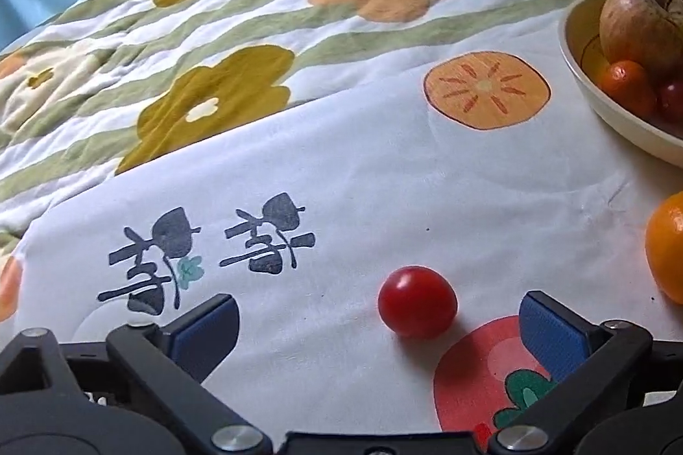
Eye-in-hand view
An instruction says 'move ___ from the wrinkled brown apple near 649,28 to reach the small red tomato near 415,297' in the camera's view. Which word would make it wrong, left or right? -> Right
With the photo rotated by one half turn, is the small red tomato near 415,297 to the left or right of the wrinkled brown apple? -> Right
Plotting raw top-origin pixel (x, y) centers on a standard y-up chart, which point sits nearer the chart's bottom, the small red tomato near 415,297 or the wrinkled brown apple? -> The wrinkled brown apple
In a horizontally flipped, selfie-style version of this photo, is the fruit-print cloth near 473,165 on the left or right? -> Left
